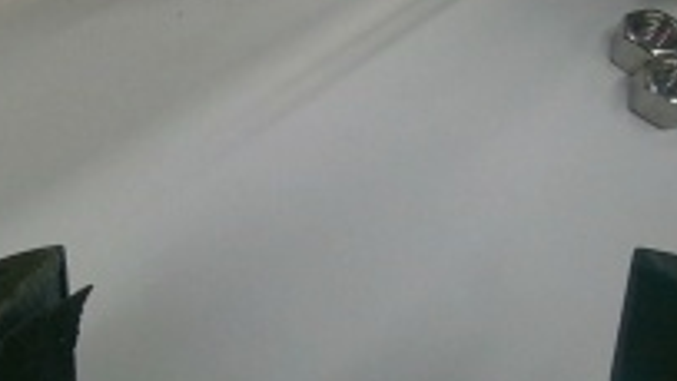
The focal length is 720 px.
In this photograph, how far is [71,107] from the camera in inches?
8.96

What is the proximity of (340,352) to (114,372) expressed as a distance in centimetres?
6.0

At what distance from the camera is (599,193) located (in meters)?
0.23

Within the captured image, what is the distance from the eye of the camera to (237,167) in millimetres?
221

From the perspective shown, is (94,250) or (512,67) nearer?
(94,250)

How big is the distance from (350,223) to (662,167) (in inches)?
4.06

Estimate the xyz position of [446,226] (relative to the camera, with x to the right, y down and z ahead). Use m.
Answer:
(0.031, 0.011, 0.217)

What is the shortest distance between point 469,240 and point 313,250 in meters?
0.05

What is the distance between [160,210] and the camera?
8.25 inches

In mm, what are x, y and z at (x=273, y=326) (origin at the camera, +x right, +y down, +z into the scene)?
(-18, 37, 193)

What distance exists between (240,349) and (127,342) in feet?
0.10

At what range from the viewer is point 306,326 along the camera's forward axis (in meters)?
0.19

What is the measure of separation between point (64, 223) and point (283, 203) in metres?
0.06

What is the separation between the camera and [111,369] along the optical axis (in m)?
0.18

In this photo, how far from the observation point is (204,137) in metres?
0.23

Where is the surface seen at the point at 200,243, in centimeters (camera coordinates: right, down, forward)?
(-4.0, 1.5, 20.5)

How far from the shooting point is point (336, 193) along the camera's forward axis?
0.22 metres

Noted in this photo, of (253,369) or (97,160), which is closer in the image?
(253,369)

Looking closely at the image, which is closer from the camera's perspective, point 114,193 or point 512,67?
point 114,193

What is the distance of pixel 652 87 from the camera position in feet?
0.79

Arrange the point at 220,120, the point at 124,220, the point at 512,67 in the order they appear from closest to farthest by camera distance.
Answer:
1. the point at 124,220
2. the point at 220,120
3. the point at 512,67

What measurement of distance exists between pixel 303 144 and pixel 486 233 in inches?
2.45

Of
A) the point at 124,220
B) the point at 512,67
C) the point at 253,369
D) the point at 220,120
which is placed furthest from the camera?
the point at 512,67
